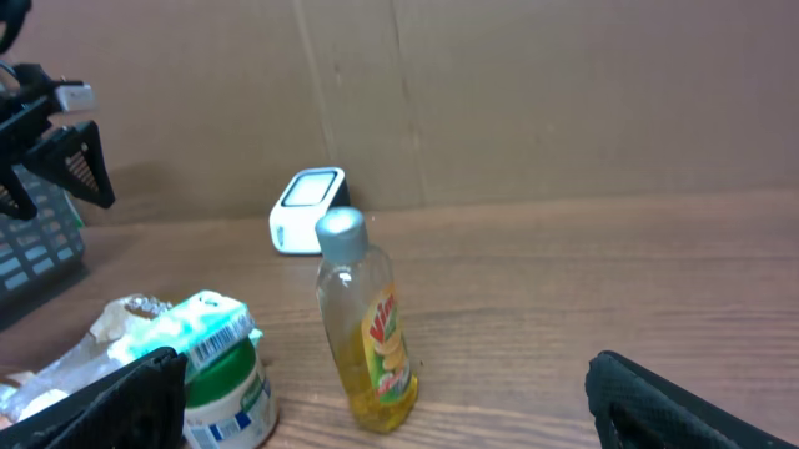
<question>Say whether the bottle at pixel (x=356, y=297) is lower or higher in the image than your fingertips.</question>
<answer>higher</answer>
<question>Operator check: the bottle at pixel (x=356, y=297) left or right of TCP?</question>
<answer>left</answer>
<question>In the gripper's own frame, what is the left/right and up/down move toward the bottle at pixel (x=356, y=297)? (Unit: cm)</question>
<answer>left 2.5 centimeters, down 7.6 centimeters</answer>
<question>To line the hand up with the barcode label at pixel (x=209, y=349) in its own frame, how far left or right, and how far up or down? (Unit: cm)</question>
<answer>left 12.3 centimeters, down 11.4 centimeters</answer>
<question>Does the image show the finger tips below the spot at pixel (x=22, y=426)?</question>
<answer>no</answer>
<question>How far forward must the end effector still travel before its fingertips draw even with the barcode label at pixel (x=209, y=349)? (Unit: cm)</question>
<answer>about 13.2 centimeters</answer>
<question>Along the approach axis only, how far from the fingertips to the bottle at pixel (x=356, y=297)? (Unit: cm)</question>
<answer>about 13.8 centimeters</answer>
